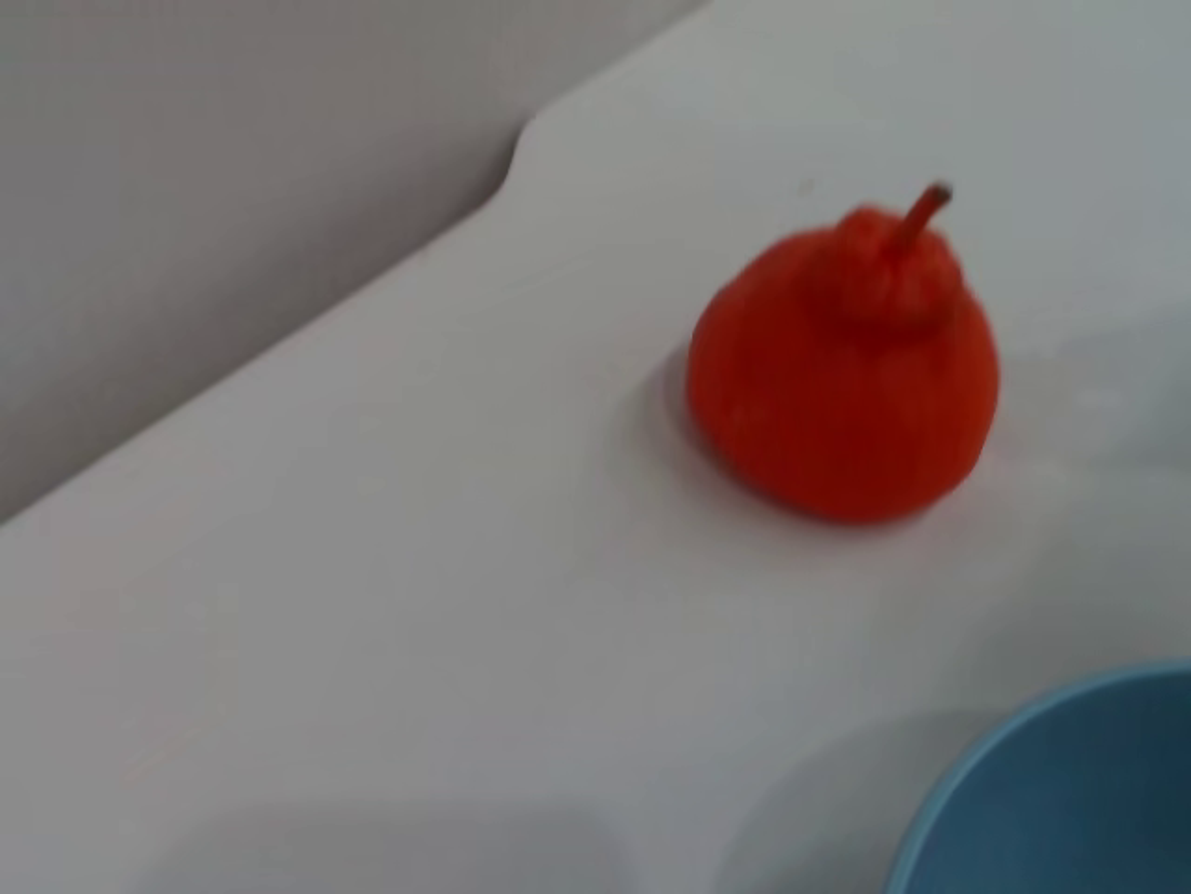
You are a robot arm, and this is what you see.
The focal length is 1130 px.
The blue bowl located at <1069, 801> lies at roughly 23.6 cm from the camera.
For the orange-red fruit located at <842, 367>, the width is 8.1 cm.
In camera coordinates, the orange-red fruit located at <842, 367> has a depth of 28.6 cm.
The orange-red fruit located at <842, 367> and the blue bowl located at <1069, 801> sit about 11.2 cm from each other.
